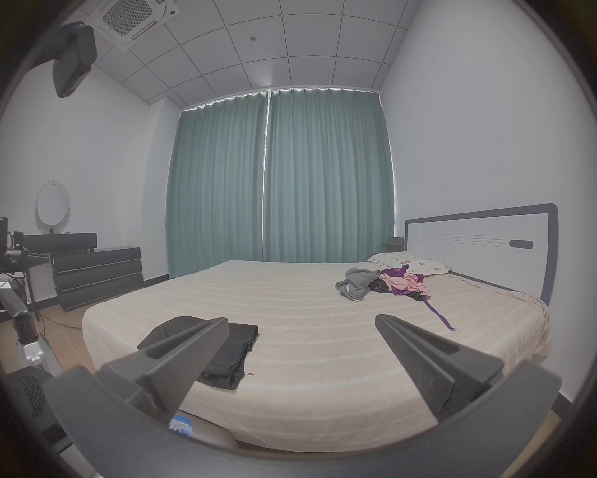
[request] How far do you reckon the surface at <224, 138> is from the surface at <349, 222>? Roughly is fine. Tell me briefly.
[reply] Just about 210cm.
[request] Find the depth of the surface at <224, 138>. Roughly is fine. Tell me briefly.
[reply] It's about 196cm away.
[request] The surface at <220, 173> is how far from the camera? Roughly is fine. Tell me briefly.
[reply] The depth is 199cm.
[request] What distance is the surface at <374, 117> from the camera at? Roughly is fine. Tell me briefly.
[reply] About 182cm.
